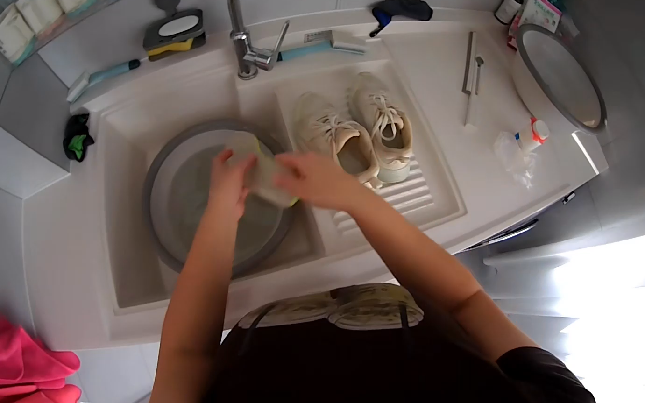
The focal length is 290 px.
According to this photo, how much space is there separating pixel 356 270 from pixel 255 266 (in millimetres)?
234

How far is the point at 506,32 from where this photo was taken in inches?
27.34

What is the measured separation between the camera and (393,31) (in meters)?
0.656

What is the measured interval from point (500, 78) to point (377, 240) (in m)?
0.653

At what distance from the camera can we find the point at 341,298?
0.255 meters

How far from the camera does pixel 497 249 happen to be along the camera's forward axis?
1.423 meters

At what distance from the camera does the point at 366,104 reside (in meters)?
0.540

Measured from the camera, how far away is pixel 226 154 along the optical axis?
50.4cm

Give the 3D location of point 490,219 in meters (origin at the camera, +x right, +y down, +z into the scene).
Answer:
(0.364, 0.041, 0.549)

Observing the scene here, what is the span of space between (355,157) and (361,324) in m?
0.378

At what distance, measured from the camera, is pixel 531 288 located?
1010 mm

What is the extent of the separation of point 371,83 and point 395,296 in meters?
0.478

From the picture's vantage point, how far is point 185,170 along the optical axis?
0.690 metres

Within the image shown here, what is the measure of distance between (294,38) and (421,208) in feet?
1.595

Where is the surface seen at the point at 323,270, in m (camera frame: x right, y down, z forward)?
(0.002, 0.127, 0.523)

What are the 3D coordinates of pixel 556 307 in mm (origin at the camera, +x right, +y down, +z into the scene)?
(1019, 479, 887)

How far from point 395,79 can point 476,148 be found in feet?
0.807

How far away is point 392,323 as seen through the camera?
22.1 cm
